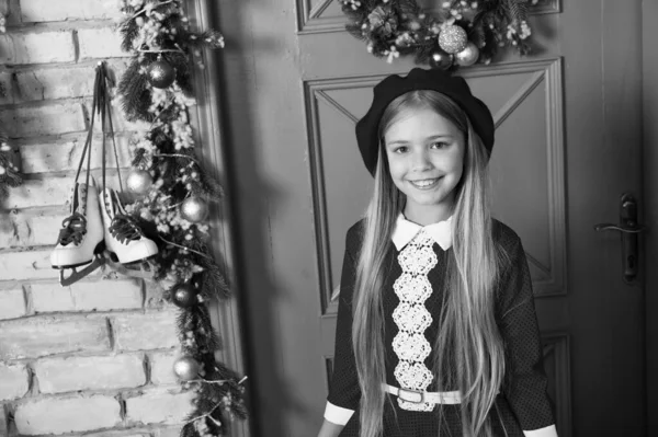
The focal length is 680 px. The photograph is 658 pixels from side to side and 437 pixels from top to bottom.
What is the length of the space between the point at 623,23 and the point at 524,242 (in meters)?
0.67

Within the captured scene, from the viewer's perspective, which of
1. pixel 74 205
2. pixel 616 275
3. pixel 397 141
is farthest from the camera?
pixel 616 275

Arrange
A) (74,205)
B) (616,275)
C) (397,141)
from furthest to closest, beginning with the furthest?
(616,275) > (74,205) > (397,141)

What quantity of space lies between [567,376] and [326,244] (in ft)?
2.78

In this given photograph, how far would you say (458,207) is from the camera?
1.49 meters

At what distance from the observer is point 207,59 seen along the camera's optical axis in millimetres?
1769

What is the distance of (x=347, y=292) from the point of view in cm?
163

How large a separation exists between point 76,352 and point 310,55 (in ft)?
3.42

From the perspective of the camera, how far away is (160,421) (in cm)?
189

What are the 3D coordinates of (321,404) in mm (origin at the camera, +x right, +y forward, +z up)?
(-22, 2057, -566)

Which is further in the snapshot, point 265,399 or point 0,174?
point 265,399

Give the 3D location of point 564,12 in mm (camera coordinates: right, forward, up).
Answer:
(655, 1886, 574)

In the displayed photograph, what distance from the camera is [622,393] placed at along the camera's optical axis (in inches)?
82.8

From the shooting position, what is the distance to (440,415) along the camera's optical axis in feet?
4.76

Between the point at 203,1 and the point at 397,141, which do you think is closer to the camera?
the point at 397,141

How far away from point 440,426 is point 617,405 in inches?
37.3

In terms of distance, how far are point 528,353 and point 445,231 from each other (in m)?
0.31

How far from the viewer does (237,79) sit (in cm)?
189

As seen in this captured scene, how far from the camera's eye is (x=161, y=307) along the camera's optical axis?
6.05ft

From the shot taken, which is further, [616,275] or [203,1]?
[616,275]

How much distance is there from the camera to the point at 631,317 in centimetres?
207

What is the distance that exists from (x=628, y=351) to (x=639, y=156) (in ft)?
1.97

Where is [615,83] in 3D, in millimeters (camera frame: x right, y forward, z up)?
(817, 1930, 384)
